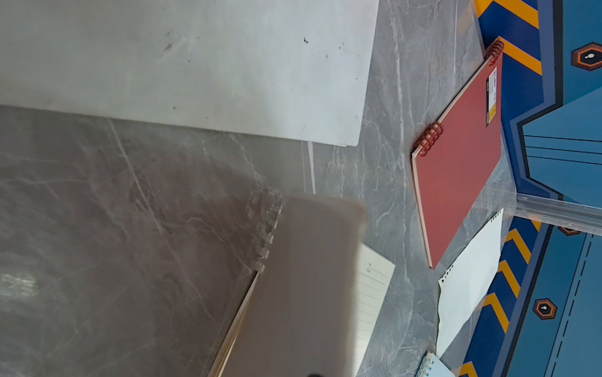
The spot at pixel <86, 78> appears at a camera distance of 0.143 m.
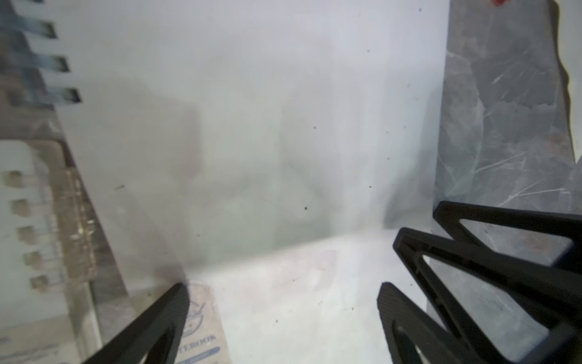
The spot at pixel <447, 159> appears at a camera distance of 0.150 m.
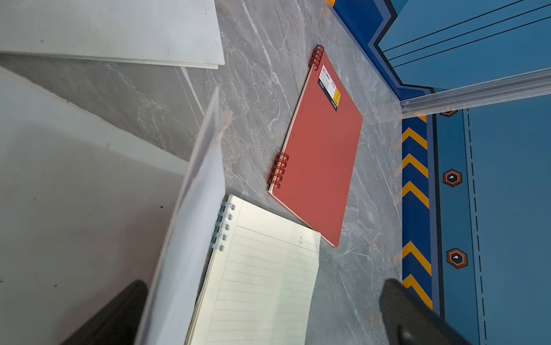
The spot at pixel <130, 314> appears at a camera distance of 0.083 m.
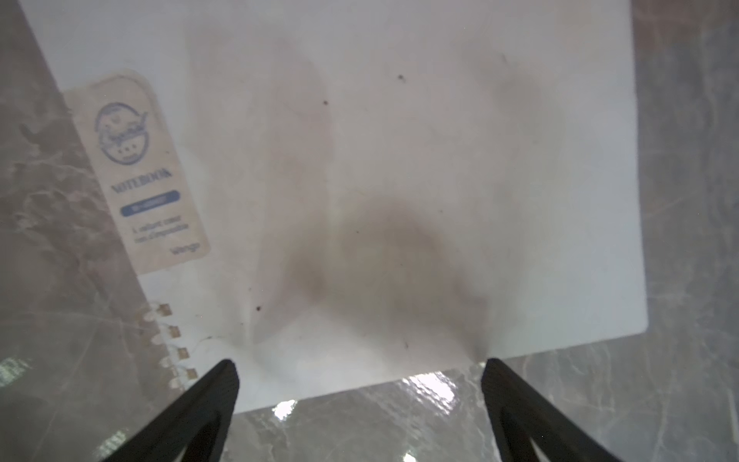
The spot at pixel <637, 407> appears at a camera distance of 0.113 m.
